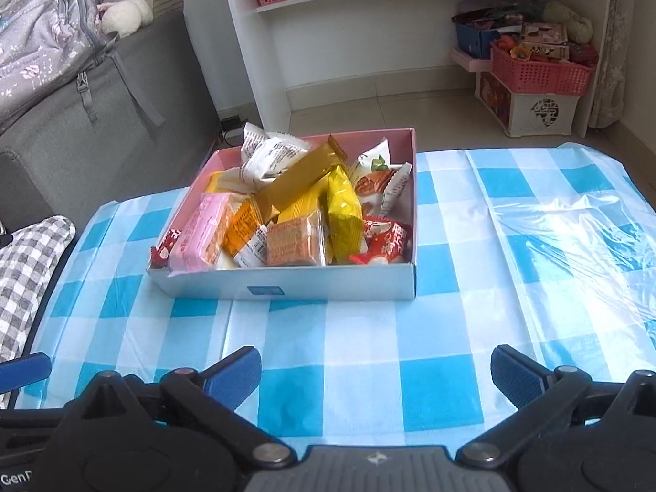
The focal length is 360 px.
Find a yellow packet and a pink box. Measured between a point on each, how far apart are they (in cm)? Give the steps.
Yellow packet: pixel (345, 211), depth: about 28.0 cm
Pink box: pixel (343, 283), depth: about 27.6 cm
Difference across the image: about 5.6 cm
Depth difference = 28.0 - 27.6 = 0.4 cm
Distance = sqrt(difference across the image^2 + depth difference^2) = sqrt(5.6^2 + 0.4^2) = 5.6 cm
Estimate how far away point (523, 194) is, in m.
0.362
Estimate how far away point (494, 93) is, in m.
1.035
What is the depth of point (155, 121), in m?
0.650
